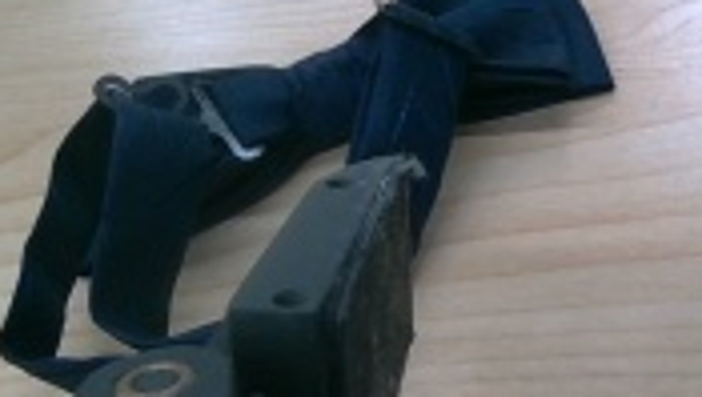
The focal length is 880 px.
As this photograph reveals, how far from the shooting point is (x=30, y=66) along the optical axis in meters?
0.269

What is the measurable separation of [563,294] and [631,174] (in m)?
0.031

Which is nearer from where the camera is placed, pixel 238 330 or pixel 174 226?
pixel 238 330

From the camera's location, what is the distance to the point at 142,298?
0.176 m

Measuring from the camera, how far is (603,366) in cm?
14.0

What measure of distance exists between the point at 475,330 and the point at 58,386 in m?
0.078

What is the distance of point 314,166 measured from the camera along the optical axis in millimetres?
198

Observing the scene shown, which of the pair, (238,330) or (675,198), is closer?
(238,330)

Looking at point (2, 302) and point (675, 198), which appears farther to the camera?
point (2, 302)

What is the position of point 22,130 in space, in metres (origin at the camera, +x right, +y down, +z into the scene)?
(-0.082, -0.018, 0.247)

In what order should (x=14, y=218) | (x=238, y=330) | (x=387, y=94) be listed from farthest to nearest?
(x=14, y=218), (x=387, y=94), (x=238, y=330)

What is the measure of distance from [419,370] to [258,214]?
0.058 meters

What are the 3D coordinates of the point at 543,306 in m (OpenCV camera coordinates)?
(0.034, 0.019, 0.153)

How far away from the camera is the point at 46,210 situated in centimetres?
18.1

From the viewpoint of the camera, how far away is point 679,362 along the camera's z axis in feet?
0.443

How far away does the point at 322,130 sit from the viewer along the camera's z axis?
195mm

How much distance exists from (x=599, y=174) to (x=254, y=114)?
0.242 feet

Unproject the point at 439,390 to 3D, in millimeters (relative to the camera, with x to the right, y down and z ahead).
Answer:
(15, 33, 149)

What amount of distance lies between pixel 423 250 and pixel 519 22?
0.189 feet

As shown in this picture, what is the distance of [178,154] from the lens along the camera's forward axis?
174 mm

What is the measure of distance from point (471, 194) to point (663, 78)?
5.1 centimetres

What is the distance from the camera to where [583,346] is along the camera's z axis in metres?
0.144

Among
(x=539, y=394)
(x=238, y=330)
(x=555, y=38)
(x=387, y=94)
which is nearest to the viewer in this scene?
(x=238, y=330)
